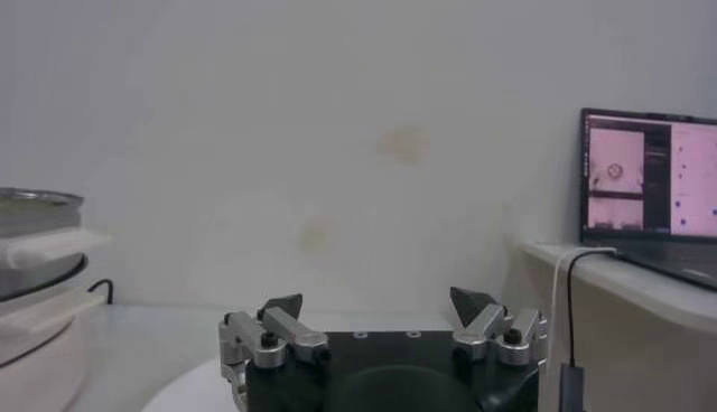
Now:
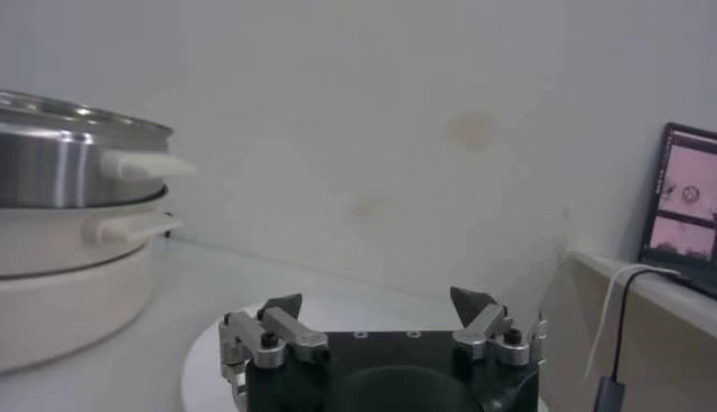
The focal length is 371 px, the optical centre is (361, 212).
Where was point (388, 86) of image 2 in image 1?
[313, 114]
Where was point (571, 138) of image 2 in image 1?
[498, 136]
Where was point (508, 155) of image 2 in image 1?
[441, 161]
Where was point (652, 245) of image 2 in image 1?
[590, 225]
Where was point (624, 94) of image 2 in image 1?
[538, 88]
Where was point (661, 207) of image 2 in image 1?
[591, 188]
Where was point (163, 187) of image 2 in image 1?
[81, 260]
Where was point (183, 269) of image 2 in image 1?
[127, 336]
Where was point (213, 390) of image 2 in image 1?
out of view
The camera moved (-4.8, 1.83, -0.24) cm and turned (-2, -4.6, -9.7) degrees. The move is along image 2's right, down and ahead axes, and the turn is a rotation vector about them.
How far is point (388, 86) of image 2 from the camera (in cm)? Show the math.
Same point in image 1: (313, 114)
Lens distortion: small
Without the rotation = (313, 114) rotated by (2, 4.6, 9.7) degrees = (361, 96)
Parallax in x = 361 - 388 = -27 px
Pixels from centre = 361 - 361 = 0 px
Depth = (focal length · move right - pixels from centre · move ahead) / parallax = (371 · (-4.8) - 0 · (-0.24)) / (-27) = (-1780.8 - 0) / (-27) = -1780.8 / (-27) = 66.0 cm
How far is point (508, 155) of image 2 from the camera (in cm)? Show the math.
Same point in image 1: (441, 161)
Lens distortion: small
Without the rotation = (441, 161) rotated by (2, 4.6, 9.7) degrees = (482, 164)
Parallax in x = 482 - 508 = -26 px
Pixels from centre = 482 - 361 = 121 px
Depth = (focal length · move right - pixels from centre · move ahead) / parallax = (371 · (-4.8) - 121 · (-0.24)) / (-26) = (-1780.8 - (-29.04)) / (-26) = -1751.76 / (-26) = 67.4 cm
